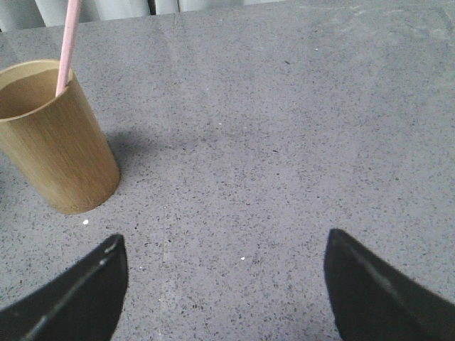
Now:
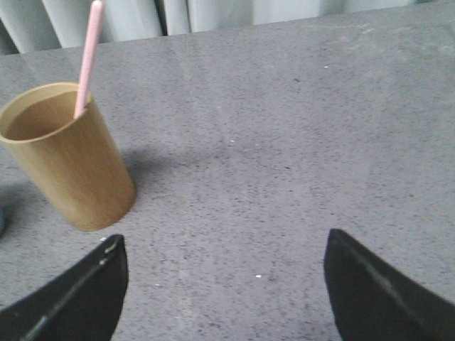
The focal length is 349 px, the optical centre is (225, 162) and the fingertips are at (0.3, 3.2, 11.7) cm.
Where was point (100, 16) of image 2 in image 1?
out of view
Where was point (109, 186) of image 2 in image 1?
[93, 169]
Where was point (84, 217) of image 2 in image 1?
[66, 200]
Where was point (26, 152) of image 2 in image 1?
[4, 131]
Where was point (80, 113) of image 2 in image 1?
[61, 91]
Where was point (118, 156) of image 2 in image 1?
[102, 138]
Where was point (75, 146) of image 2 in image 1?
[55, 127]
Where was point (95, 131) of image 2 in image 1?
[77, 111]
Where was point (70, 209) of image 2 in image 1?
[52, 191]
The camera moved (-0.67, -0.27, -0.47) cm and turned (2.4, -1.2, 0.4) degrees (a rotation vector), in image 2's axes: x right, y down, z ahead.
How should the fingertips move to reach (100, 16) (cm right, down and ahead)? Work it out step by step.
Match in image 1: out of view, so can't triangulate
Depth ≈ 23.8 cm
Right of the camera ≈ -8.4 cm
Down from the camera ≈ -9.8 cm
Offset = (right, down, depth) − fingertips = (-8.4, -9.8, 23.8) − (0.3, 3.2, 11.7) = (-8.7, -13.0, 12.1) cm
Between the fingers? no
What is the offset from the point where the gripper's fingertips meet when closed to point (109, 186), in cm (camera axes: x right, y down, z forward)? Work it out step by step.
Match in image 1: (93, 169)
Lens distortion: small
Corrected for the turn = (93, 169) rotated by (-2.4, 1.2, -0.4) degrees = (101, 184)
Parallax in x = 101 − 109 = -8 px, too small to triangulate
Depth ≈ 33.5 cm
Right of the camera = (x − centre x) × depth / focal length = (109 − 225) × 33.5 / 349 = -11.1 cm
Down from the camera = (y − centre y) × depth / focal length = (186 − 162) × 33.5 / 349 = 2.3 cm
Offset = (right, down, depth) − fingertips = (-11.1, 2.3, 33.5) − (0.3, 3.2, 11.7) = (-11.4, -0.9, 21.8) cm
Between the fingers? no
